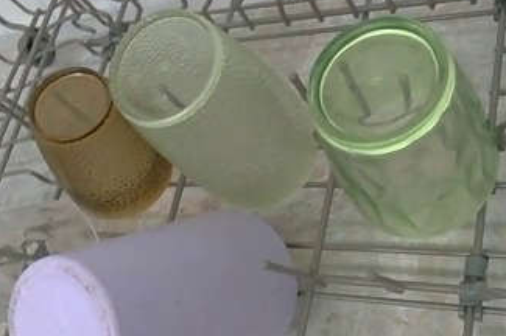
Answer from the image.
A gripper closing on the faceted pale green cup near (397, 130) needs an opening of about 0.070 m.
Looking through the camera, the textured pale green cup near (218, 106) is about 0.275 m away.
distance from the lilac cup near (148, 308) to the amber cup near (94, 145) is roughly 0.134 m
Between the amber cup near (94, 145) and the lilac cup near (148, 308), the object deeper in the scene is the amber cup.
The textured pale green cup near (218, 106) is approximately 0.067 m in width.
